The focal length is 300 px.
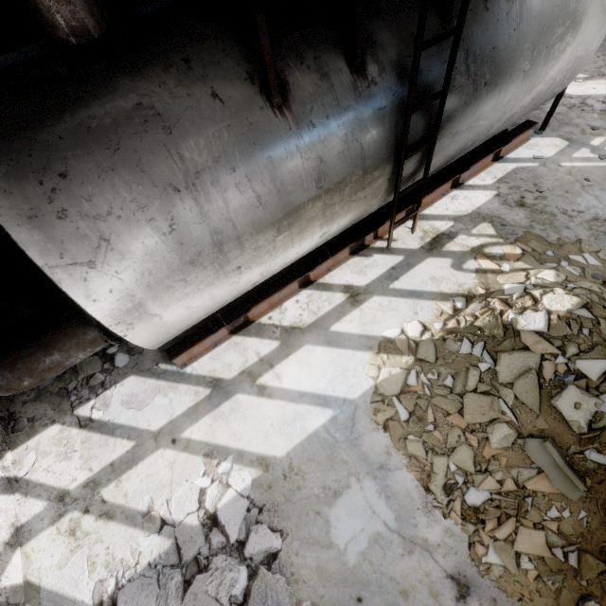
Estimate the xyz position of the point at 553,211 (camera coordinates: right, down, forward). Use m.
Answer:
(4.74, -1.73, 5.74)

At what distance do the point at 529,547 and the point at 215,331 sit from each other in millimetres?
4699

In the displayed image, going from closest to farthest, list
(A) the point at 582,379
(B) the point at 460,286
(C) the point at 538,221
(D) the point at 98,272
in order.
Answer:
(D) the point at 98,272 < (A) the point at 582,379 < (B) the point at 460,286 < (C) the point at 538,221

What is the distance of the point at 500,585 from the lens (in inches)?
125

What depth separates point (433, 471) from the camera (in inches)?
148

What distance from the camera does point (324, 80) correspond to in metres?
3.21

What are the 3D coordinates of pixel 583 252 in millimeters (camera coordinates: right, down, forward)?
(4778, -862, 5156)

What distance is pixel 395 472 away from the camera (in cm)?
384

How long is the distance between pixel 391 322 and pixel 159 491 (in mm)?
4140

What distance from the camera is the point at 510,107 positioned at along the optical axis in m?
4.95

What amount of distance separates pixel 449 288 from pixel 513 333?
4.52ft

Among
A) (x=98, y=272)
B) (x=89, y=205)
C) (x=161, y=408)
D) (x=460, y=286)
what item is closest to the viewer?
(x=89, y=205)

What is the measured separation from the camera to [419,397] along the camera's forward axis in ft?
13.8

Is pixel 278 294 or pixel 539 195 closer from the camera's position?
pixel 278 294

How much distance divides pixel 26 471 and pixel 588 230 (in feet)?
32.6

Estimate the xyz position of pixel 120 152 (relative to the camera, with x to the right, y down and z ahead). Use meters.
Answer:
(-1.61, -1.33, 2.68)

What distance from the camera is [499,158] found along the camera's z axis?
6703 mm

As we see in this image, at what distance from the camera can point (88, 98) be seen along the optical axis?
263 cm

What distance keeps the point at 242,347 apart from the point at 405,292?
2940 millimetres

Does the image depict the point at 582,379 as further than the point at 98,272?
Yes

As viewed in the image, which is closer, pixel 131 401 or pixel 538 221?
pixel 131 401

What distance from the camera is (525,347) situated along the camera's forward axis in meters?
3.83

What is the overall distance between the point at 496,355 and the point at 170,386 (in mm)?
4795
